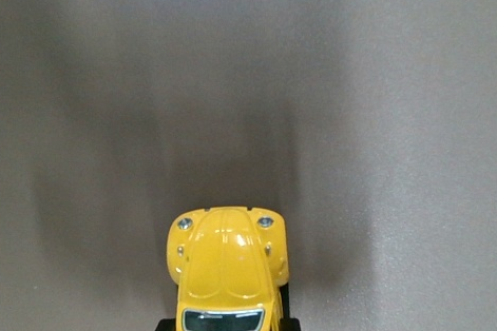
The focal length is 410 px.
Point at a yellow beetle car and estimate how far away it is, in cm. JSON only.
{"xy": [227, 251], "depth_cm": 14.4}
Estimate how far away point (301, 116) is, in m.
0.16
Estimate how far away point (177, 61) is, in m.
0.16
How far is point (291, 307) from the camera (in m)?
0.17
